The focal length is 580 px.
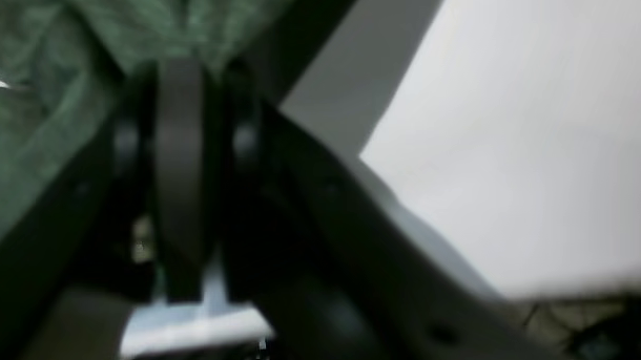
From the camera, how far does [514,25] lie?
13.6cm

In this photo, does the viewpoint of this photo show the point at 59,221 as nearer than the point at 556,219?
Yes

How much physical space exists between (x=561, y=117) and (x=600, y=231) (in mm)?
26

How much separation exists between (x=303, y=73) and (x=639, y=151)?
0.074m

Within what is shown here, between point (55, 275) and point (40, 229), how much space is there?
0.037 ft

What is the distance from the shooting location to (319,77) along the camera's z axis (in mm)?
139

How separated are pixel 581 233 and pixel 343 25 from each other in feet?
0.229

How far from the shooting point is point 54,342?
0.205 ft

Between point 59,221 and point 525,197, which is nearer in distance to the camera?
point 59,221

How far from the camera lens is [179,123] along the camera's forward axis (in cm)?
8.9

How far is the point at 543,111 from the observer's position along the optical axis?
0.448 ft

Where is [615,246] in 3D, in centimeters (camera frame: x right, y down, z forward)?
(6.2, 1.4, 13.6)

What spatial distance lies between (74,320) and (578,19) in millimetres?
120

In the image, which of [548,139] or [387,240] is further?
[548,139]

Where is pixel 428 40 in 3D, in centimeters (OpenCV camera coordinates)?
(2.5, -3.3, 14.0)

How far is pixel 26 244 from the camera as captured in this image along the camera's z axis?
0.070m

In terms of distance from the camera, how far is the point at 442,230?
144 millimetres

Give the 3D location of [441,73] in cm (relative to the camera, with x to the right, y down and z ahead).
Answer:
(2.8, -2.5, 14.1)

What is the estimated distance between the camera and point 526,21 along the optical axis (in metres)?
0.135

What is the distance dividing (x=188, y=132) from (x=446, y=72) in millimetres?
74

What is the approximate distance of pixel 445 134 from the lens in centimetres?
14.2
